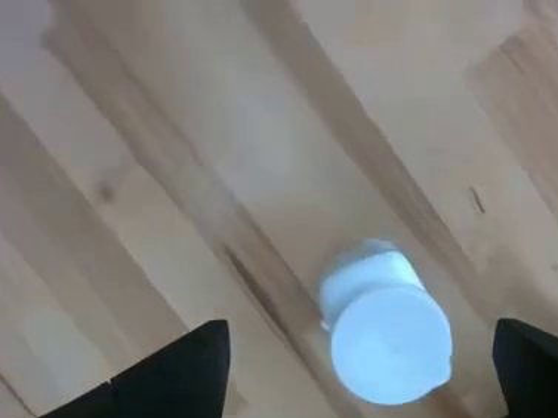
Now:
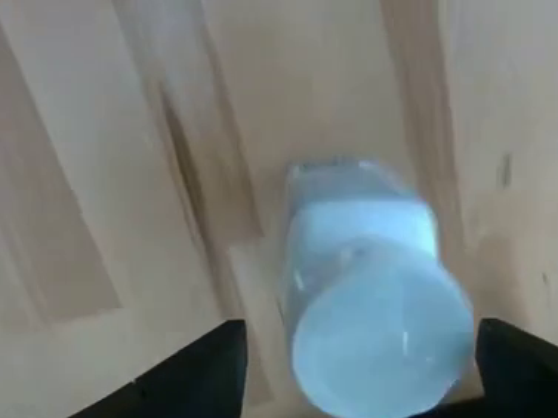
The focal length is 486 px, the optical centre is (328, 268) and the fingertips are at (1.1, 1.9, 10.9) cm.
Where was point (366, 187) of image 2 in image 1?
[360, 253]
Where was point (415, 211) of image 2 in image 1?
[392, 256]
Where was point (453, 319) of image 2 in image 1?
[433, 318]
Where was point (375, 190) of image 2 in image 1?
[365, 253]
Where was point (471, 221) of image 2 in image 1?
[471, 248]
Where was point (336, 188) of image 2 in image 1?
[341, 262]
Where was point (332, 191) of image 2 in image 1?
[338, 265]
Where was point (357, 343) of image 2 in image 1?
[373, 347]
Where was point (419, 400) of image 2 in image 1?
[431, 372]
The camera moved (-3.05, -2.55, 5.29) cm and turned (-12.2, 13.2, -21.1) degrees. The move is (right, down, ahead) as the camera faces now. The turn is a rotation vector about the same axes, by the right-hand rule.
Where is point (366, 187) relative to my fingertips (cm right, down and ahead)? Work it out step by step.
In image 1: (360, 253)
Lens distortion: small
Corrected for the turn = (360, 253) rotated by (12.2, -13.2, 21.1) degrees = (272, 141)
Parallax in x = 272 - 366 = -94 px
Pixels from centre = 272 - 328 = -56 px
Depth = (focal length * move right - pixels from centre * move ahead) / parallax = (486 * (-3.05) - (-56) * 5.29) / (-94) = (-1482.3 - (-296.24)) / (-94) = -1186.06 / (-94) = 12.6 cm
Right of the camera = (x - centre x) * depth / focal length = (366 - 328) * 12.6 / 486 = 1.0 cm
Down from the camera = (y - centre y) * depth / focal length = (187 - 268) * 12.6 / 486 = -2.1 cm
Offset = (right, down, depth) - fingertips = (1.0, -2.1, 12.6) - (1.1, 1.9, 10.9) = (-0.1, -4.0, 1.7) cm
Would closing now pinch that exact spot? no
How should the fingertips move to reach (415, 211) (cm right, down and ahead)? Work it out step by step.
In image 1: (392, 256)
Lens distortion: small
Corrected for the turn = (392, 256) rotated by (12.2, -13.2, 21.1) degrees = (301, 156)
Parallax in x = 301 - 415 = -114 px
Pixels from centre = 301 - 328 = -27 px
Depth = (focal length * move right - pixels from centre * move ahead) / parallax = (486 * (-3.05) - (-27) * 5.29) / (-114) = (-1482.3 - (-142.83)) / (-114) = -1339.47 / (-114) = 11.7 cm
Right of the camera = (x - centre x) * depth / focal length = (415 - 328) * 11.7 / 486 = 2.1 cm
Down from the camera = (y - centre y) * depth / focal length = (211 - 268) * 11.7 / 486 = -1.4 cm
Offset = (right, down, depth) - fingertips = (2.1, -1.4, 11.7) - (1.1, 1.9, 10.9) = (1.0, -3.3, 0.8) cm
Would closing now pinch that exact spot? no
